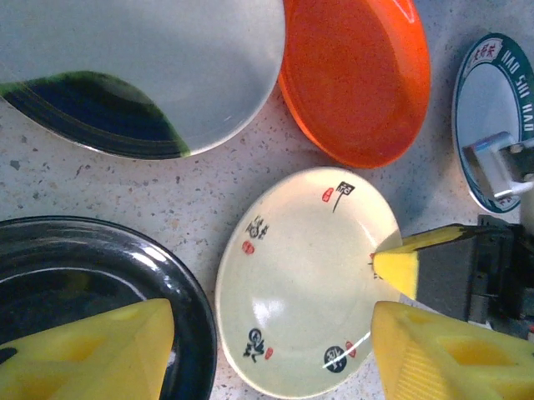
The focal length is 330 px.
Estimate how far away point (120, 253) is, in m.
0.152
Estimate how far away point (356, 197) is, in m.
0.236
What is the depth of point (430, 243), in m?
0.223
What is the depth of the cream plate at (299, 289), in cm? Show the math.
True span: about 14.9 cm
Edges: (252, 385), (362, 178)
Span in the image = sqrt((362 - 252)^2 + (385 - 178)^2) = 234 px
Distance = focal length * true span / span in the image = 330 * 14.9 / 234 = 21.0 cm
